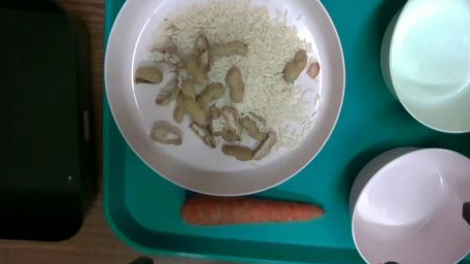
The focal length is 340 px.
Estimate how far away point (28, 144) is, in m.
0.28
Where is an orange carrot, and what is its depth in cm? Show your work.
Pixel: (207, 210)
Opposite edges: (181, 210), (324, 210)
Apparent size = 324 - 181 = 143 px
Physical size ~ 12.9 cm
Distance from the camera = focal length * physical size / apparent size = 340 * 12.9 / 143 = 30.7 cm
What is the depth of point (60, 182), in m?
0.29
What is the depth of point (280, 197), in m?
0.32
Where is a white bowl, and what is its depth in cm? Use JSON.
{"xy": [415, 185], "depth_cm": 31.4}
